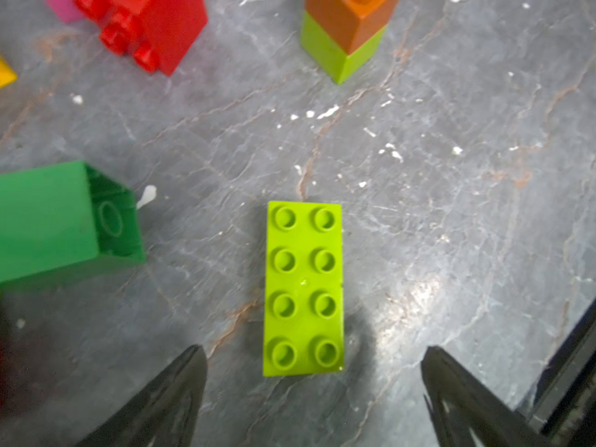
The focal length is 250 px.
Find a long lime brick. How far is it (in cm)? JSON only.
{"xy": [303, 288], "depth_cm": 10.1}
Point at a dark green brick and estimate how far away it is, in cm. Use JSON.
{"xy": [37, 224], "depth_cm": 7.8}
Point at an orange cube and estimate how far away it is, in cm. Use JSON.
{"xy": [350, 15], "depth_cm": 10.6}
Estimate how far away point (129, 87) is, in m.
0.12
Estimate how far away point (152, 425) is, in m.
0.06
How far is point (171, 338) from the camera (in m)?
0.11
